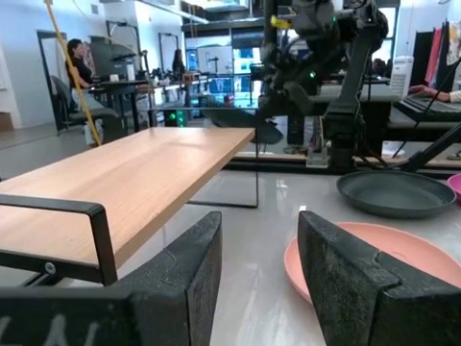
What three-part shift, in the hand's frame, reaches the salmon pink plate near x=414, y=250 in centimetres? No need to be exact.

Right 21 cm, down 16 cm, forward 23 cm

